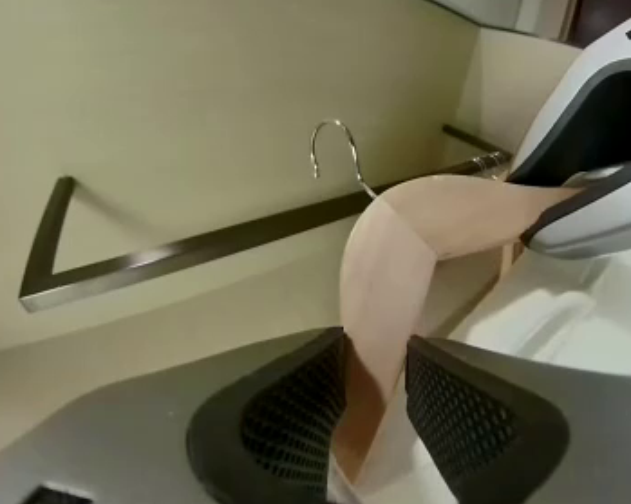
Please give distance of the surface at <375, 170> from the surface at <284, 230>.
[a] 61.6cm
[b] 23.6cm
[c] 99.6cm
[d] 38.1cm
=> [d]
What's the distance from my viewpoint to the surface at <375, 170>?
[a] 58.5cm
[b] 117.2cm
[c] 29.2cm
=> [a]
How far off is the surface at <554, 4> from the surface at <179, 344>?
[a] 157.9cm
[b] 229.1cm
=> [a]
how far apart the surface at <438, 116> and the surface at <467, 163>
[a] 16.8cm
[b] 24.4cm
[c] 8.0cm
[d] 11.6cm
=> [b]
Who's farther from the camera here, the surface at <467, 163> or the surface at <438, 116>?
[a] the surface at <467, 163>
[b] the surface at <438, 116>
=> [b]
Which is the closer of the two, the surface at <610, 179> or the surface at <554, 4>?
[a] the surface at <554, 4>
[b] the surface at <610, 179>
=> [b]
Which object has the greater depth, the surface at <179, 344> or the surface at <284, 230>?
[a] the surface at <284, 230>
[b] the surface at <179, 344>
=> [b]
